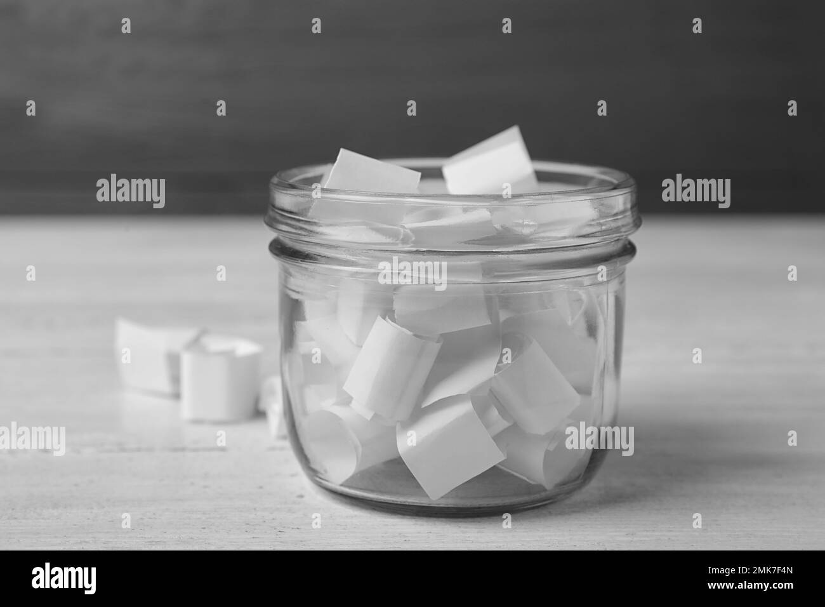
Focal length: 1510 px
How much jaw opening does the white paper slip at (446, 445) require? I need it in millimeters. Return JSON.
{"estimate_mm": 22}
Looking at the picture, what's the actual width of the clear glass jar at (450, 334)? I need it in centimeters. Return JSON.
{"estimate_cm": 9.1}
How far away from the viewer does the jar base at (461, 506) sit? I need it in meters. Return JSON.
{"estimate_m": 0.378}
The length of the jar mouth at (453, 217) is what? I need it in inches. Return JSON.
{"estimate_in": 3.6}
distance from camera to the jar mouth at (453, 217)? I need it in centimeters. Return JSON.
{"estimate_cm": 36.7}
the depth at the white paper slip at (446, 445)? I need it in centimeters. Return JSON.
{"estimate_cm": 36.6}
